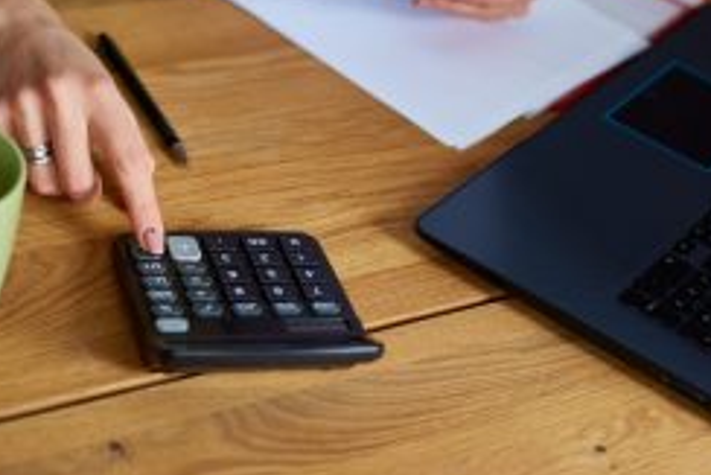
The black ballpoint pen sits 1.34 m from the camera.
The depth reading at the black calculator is 1.19 m.
